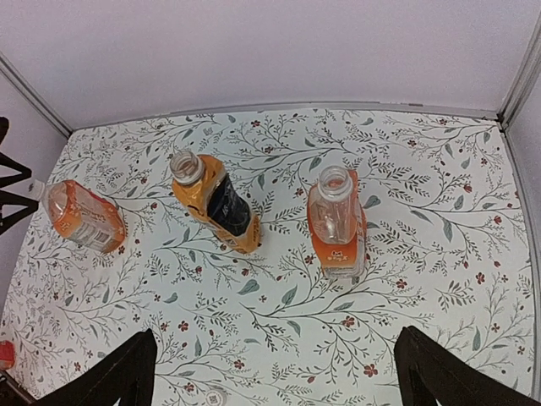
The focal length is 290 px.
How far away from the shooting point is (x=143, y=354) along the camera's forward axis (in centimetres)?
8.3

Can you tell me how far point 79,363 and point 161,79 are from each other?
1.959 ft

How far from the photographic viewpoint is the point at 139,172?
1.851ft

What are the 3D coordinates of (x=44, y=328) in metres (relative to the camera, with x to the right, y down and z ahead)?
(-0.485, 0.271, 0.438)

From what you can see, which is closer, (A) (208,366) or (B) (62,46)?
(A) (208,366)

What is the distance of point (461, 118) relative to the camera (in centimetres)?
46.5

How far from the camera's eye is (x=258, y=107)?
0.57m

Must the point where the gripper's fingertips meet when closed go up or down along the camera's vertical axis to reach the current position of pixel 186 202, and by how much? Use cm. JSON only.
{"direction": "up", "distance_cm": 5.1}

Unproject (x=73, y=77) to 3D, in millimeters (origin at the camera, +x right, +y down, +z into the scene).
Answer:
(-487, -305, 548)

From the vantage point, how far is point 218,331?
1.268ft

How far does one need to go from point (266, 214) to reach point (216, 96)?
300 mm

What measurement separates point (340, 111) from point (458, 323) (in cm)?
42.2

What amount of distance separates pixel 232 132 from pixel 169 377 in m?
0.46

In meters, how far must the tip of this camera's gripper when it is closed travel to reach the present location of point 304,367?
0.30

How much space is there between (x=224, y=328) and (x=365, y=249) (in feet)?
0.77

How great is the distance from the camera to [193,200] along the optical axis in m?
0.27

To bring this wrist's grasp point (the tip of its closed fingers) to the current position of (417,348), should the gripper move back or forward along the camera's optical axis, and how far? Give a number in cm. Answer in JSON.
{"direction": "back", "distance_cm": 1.7}

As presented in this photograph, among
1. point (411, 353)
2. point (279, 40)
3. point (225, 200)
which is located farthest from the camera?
point (279, 40)

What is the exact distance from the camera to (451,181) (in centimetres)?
41.4

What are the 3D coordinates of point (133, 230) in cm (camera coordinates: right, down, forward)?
(-26.0, 5.5, 50.0)

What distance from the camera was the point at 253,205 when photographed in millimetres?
471

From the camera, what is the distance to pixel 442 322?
12.77 inches

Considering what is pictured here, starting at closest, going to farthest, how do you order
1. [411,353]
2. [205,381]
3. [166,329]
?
1. [411,353]
2. [205,381]
3. [166,329]

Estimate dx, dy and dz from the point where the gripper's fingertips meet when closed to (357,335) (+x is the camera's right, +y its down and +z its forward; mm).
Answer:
(114, 127, 253)

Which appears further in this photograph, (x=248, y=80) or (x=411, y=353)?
(x=248, y=80)

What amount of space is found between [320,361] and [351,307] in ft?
0.28

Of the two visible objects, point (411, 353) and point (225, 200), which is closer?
point (411, 353)
